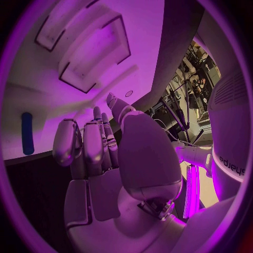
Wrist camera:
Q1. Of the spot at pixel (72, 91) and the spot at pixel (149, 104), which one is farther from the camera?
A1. My answer is the spot at pixel (149, 104).

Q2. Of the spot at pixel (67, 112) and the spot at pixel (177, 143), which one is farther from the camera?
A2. My answer is the spot at pixel (177, 143).

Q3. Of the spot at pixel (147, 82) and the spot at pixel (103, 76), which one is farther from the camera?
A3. My answer is the spot at pixel (147, 82).

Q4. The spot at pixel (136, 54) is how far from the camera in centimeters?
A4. Maybe 8.8 cm.

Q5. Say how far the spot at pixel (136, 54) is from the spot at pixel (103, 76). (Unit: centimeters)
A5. 5.9 cm

